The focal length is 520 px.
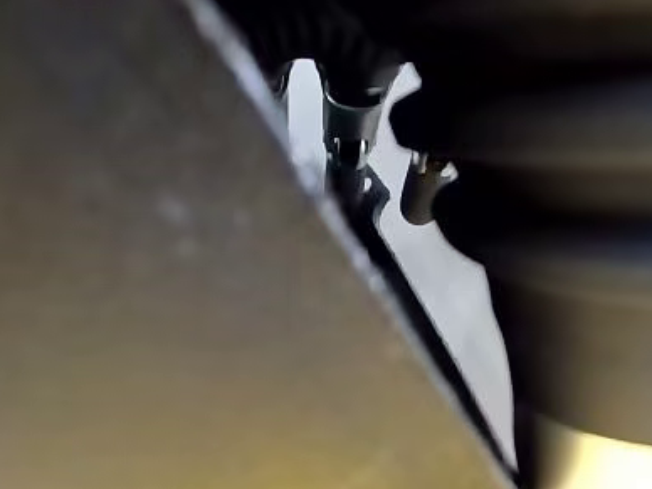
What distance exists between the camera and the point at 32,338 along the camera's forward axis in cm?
5.8

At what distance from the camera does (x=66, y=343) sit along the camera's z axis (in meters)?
0.059

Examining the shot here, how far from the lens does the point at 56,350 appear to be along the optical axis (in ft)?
0.194

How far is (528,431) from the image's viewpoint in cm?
7.7

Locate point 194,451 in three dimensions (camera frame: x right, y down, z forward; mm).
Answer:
(-18, 28, 68)

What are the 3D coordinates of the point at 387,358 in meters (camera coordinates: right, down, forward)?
(0.008, 0.016, 0.071)

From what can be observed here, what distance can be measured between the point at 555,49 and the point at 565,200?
1.5cm

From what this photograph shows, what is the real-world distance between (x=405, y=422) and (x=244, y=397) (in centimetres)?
2.5

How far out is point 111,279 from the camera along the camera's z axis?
0.192 ft

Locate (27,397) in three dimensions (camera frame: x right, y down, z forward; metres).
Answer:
(-0.036, 0.018, 0.060)

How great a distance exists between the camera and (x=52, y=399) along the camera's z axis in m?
0.061

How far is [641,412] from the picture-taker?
0.208ft

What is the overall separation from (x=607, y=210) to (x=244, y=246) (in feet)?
0.126

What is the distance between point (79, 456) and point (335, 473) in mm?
37

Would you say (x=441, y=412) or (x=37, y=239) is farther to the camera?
(x=441, y=412)

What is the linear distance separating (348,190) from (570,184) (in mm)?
101

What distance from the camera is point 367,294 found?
2.62 inches

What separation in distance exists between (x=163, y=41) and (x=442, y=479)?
0.072 meters

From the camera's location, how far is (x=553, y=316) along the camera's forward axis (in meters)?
0.063
